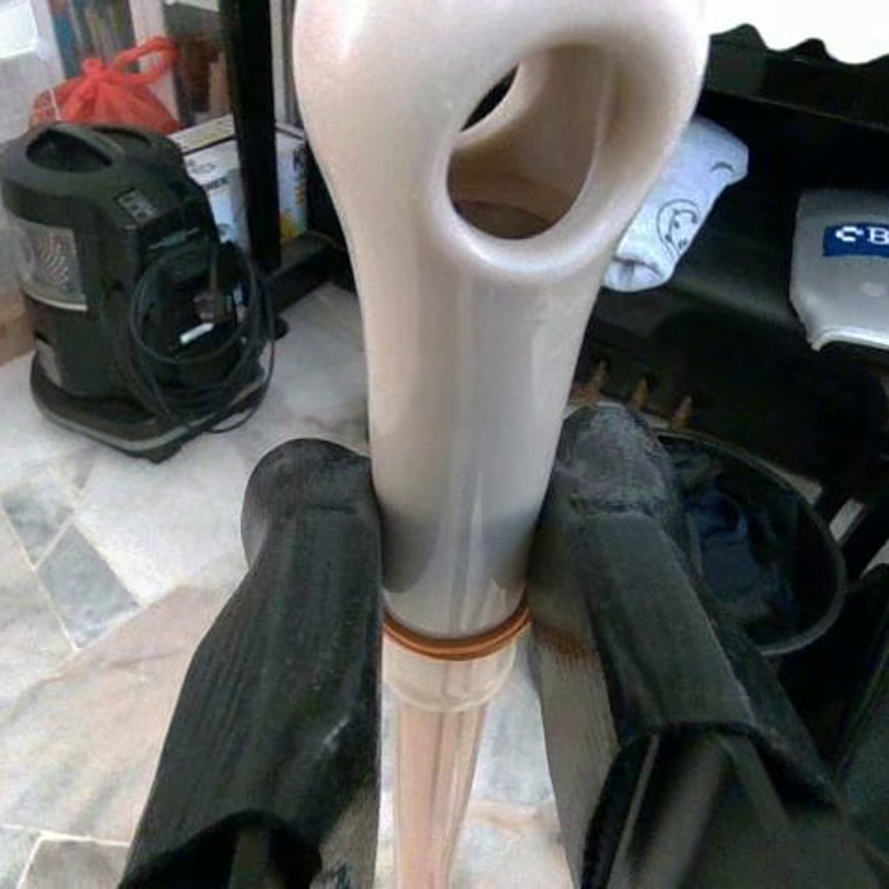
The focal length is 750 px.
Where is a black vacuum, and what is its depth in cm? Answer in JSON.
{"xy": [126, 278], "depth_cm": 95.2}
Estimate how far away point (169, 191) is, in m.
0.96
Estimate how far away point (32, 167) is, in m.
0.95
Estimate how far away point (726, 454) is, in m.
0.82
